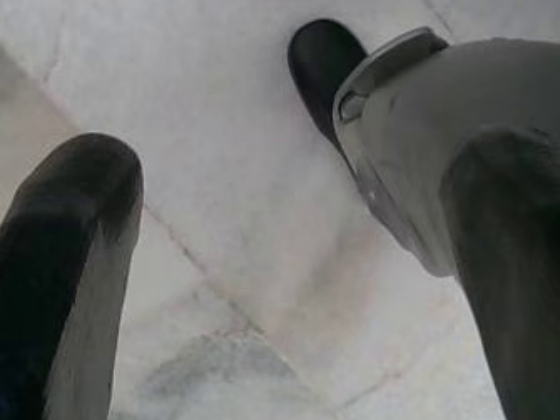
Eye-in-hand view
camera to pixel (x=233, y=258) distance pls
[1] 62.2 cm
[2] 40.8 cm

[1] 62.2 cm

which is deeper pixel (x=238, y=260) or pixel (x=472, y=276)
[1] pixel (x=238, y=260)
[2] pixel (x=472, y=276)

[1] pixel (x=238, y=260)

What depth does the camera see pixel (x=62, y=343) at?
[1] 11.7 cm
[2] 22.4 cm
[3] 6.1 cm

[3] 6.1 cm

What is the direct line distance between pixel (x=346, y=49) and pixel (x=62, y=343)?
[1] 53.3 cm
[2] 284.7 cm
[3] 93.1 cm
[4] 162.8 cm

[1] 53.3 cm

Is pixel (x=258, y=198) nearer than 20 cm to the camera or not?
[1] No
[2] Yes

[1] No

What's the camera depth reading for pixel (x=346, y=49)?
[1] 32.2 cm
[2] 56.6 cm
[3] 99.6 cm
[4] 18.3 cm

[2] 56.6 cm

